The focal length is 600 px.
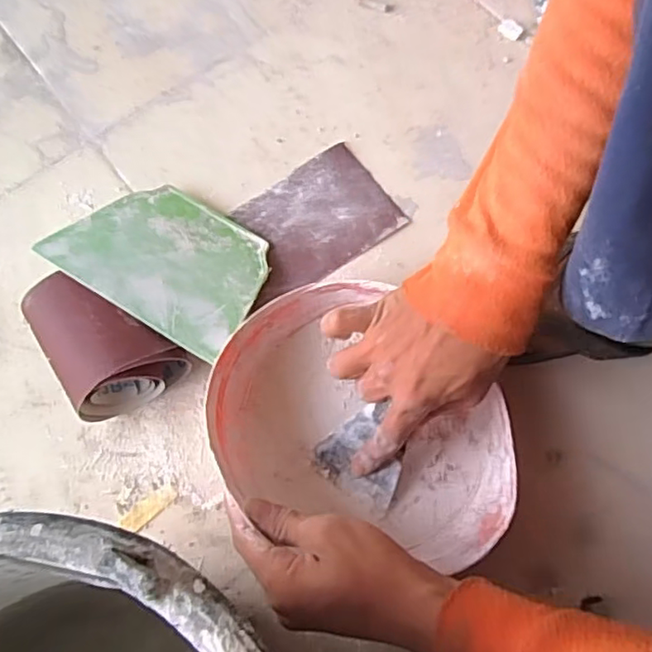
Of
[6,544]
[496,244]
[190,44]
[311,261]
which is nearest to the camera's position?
[6,544]

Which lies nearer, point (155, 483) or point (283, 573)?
point (283, 573)

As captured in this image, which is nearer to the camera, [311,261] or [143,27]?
[311,261]

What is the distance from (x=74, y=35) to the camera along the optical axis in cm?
61.5

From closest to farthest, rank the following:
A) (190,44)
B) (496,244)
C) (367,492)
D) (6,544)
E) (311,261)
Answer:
(6,544) < (496,244) < (367,492) < (311,261) < (190,44)

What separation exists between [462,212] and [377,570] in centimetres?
22.3

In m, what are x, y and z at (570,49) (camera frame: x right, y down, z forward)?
(0.131, -0.148, 0.320)

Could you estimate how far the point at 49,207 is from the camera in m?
0.549

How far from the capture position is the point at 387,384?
15.66 inches

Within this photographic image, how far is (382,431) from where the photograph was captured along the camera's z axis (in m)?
0.420

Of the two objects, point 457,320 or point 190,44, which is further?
point 190,44

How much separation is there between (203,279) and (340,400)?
14.9 centimetres

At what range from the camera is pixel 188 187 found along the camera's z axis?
551 mm

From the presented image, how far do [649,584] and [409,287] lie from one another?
0.279m

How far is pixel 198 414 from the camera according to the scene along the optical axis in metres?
0.485

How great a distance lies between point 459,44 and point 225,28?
24.1 centimetres

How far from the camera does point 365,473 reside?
450 mm

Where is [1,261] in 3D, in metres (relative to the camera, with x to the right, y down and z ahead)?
(-0.290, -0.057, 0.533)

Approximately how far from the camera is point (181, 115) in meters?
0.581

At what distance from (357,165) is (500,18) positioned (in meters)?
0.228

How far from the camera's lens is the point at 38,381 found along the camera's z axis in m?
0.496

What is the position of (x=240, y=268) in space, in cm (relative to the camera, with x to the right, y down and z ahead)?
(-7.2, -4.8, 50.3)

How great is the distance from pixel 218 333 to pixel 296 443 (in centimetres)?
10.7
